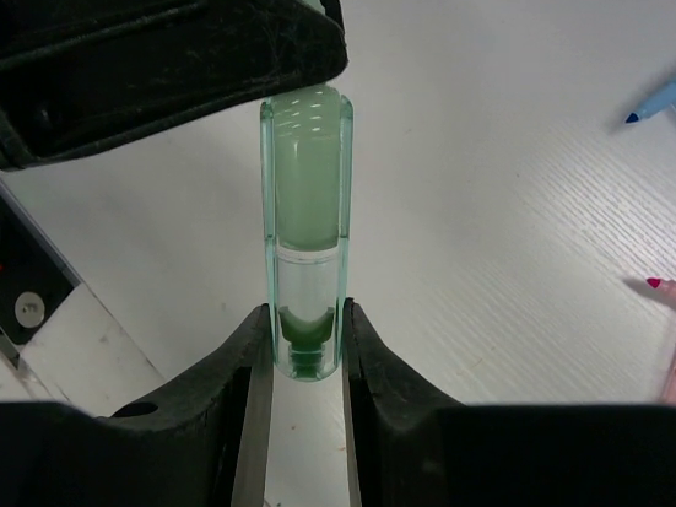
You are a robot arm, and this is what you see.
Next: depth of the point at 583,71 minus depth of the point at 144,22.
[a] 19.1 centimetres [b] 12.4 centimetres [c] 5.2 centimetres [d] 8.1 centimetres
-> a
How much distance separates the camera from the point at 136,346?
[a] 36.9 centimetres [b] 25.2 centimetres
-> a
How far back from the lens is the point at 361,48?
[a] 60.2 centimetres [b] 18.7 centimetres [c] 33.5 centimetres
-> c
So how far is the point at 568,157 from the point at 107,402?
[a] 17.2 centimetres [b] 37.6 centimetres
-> b
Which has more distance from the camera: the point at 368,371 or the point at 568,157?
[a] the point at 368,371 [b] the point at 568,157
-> b
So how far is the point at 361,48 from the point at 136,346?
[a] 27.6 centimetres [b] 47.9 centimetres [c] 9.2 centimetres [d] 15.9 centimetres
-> a
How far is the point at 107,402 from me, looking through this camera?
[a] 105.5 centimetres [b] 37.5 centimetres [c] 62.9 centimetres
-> b
